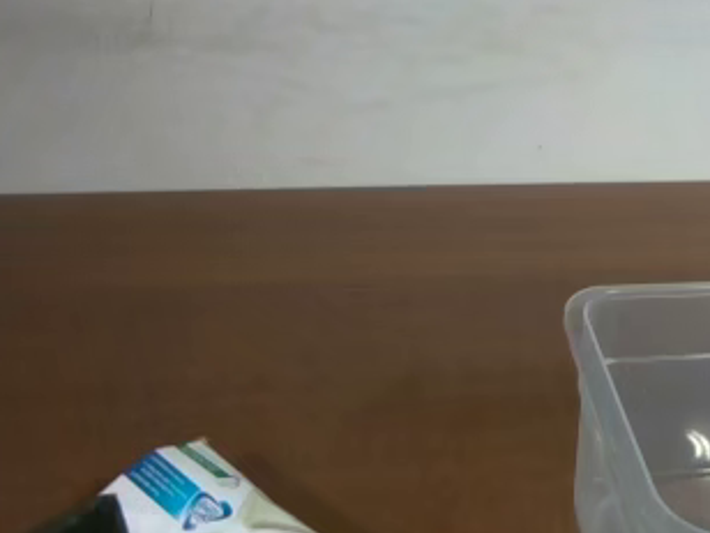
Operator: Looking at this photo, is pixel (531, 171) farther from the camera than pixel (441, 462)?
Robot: yes
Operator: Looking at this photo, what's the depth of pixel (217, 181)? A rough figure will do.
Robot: 25 inches
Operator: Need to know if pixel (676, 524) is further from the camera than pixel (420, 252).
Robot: no
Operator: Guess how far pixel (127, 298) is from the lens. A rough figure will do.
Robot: 19 inches
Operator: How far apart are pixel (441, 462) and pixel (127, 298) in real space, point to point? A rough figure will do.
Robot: 9 inches
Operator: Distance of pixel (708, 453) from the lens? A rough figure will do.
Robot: 12 inches
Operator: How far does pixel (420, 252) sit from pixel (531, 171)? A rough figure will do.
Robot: 6 inches
